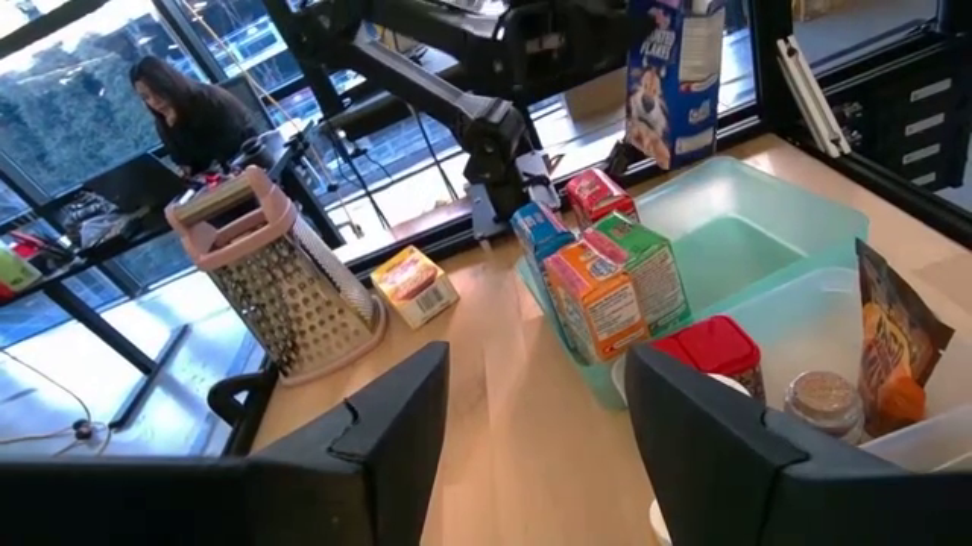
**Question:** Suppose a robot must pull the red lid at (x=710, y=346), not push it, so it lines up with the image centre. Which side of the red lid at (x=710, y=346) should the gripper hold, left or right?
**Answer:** left

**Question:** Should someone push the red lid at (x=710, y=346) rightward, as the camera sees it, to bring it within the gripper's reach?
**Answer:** no

